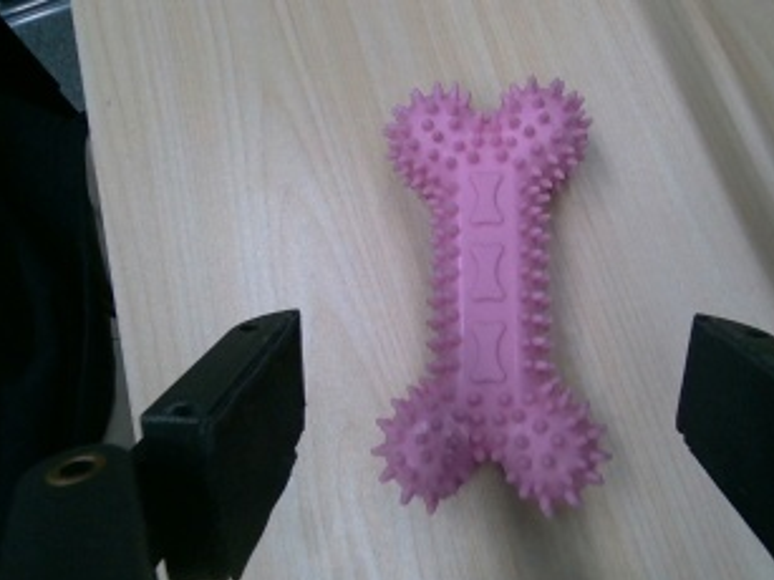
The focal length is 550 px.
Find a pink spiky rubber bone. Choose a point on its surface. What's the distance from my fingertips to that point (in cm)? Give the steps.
Where the fingertips would meet: at (481, 334), depth: about 11.2 cm
Pink spiky rubber bone: at (492, 409), depth: about 13.4 cm
Forward = object depth - fingertip depth = 13.4 - 11.2 = 2.2 cm
Right of the fingertips: about 0.5 cm
Down from the fingertips: about 2.0 cm
Straight-line distance = sqrt(forward^2 + right^2 + down^2) = sqrt(2.2^2 + 0.5^2 + 2.0^2) = 3.0 cm
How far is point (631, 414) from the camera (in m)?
0.156
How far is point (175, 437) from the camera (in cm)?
6.5
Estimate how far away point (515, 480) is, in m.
0.130
